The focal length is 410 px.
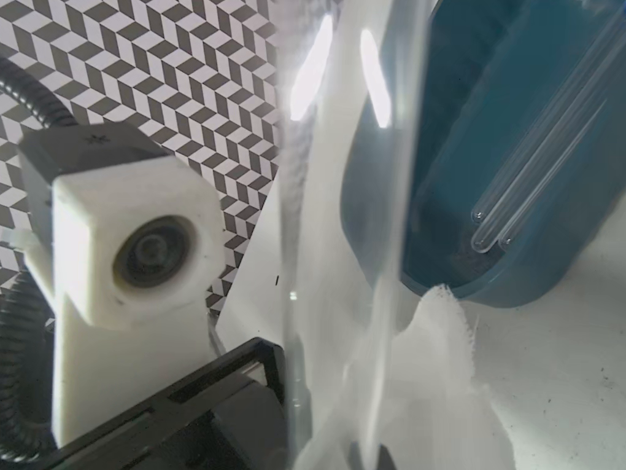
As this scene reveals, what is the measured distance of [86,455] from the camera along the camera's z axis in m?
0.103

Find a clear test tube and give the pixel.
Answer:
[347,166]

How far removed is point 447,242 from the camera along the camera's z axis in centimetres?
30.2

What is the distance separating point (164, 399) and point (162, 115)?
19.72 inches

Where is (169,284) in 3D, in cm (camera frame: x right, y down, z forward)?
(-3.3, 1.1, 9.5)

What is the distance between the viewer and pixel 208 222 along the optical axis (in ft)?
0.315

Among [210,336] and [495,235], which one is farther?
[495,235]

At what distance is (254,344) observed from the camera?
157 mm

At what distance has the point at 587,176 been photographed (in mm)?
196

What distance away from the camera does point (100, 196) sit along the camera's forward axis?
0.266 ft

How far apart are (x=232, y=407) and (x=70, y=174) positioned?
7.5 cm

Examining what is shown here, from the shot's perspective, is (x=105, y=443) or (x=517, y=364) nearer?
(x=105, y=443)

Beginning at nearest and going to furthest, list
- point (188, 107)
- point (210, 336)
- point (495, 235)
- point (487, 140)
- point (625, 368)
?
point (210, 336), point (625, 368), point (495, 235), point (487, 140), point (188, 107)

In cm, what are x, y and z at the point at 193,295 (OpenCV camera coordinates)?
(-2.9, 1.4, 10.0)

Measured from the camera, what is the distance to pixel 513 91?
30.0cm

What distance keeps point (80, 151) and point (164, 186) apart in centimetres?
2.2

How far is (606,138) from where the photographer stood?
191 mm

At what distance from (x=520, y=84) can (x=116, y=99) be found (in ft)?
1.521
